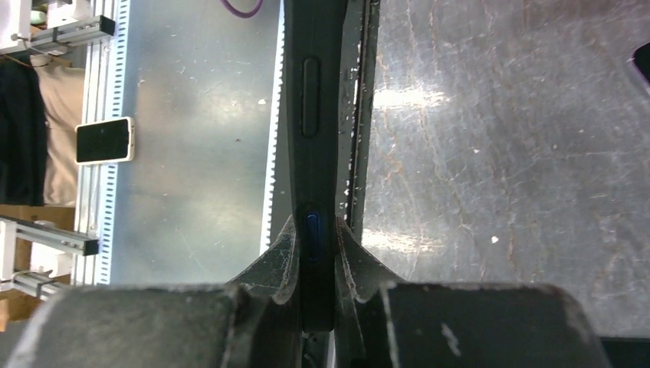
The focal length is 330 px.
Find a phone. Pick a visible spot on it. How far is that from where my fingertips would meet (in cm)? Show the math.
Where the fingertips would meet: pixel (319, 224), depth: about 14.9 cm
Phone: pixel (104, 137), depth: about 61.9 cm
Ahead = object depth - fingertip depth = 61.9 - 14.9 = 47.0 cm
Right of the fingertips: about -41.2 cm
Down from the fingertips: about -10.7 cm
Total distance = sqrt(ahead^2 + right^2 + down^2) = sqrt(47.0^2 + (-41.2)^2 + (-10.7)^2) = 63.4 cm
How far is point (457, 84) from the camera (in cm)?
37.5
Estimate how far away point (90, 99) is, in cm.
66.1
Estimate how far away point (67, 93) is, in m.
0.757
